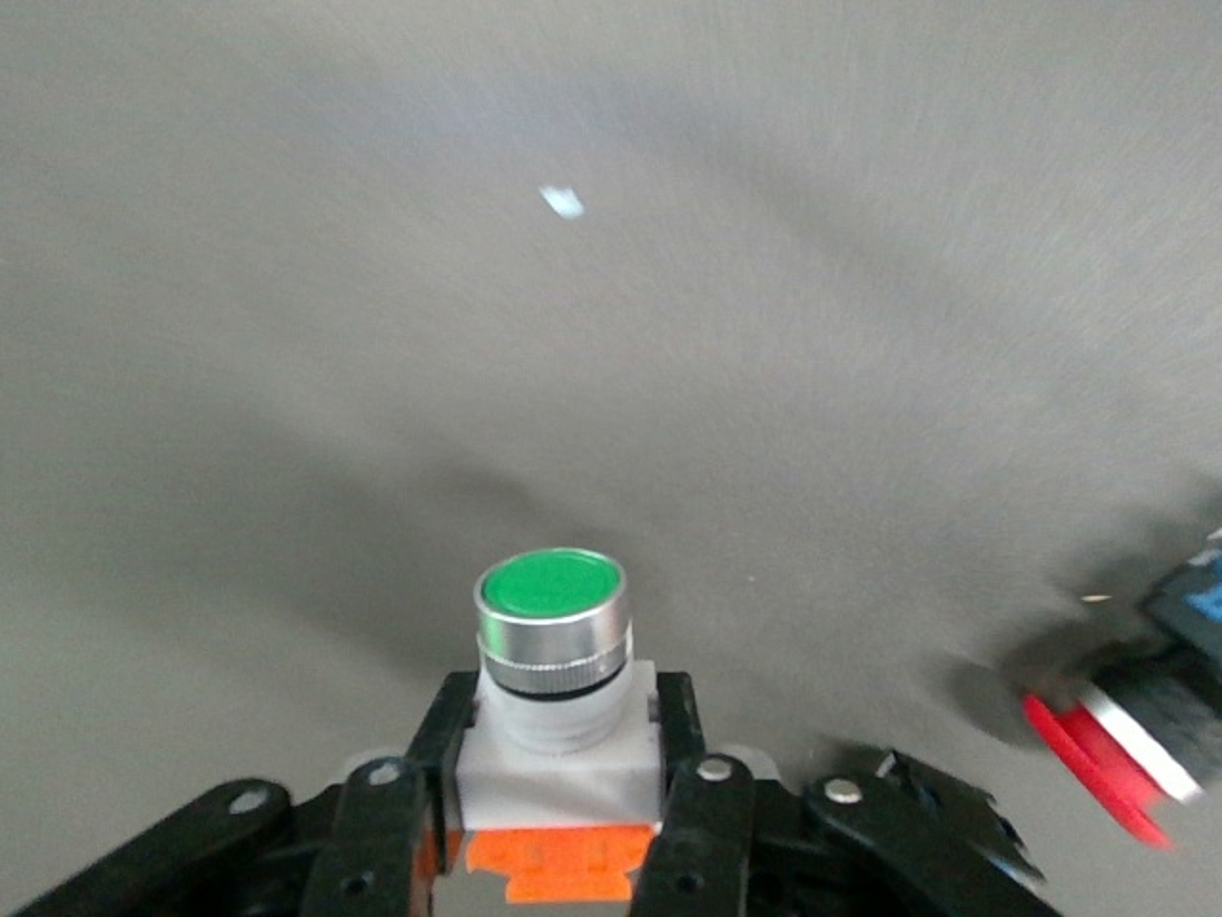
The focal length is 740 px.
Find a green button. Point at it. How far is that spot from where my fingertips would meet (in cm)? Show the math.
Where the fingertips would meet: at (570, 746), depth ≈ 16.4 cm
Green button: at (558, 581), depth ≈ 13.5 cm
Forward = object depth - fingertip depth = 13.5 - 16.4 = -2.9 cm
Right of the fingertips ≈ 0.0 cm
Down from the fingertips ≈ -4.1 cm
Straight-line distance = √(forward² + right² + down²) = √((-2.9)² + 0.0² + (-4.1)²) = 5.0 cm
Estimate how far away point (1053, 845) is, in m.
0.203
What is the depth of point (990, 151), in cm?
14.4
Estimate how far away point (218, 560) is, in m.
0.187
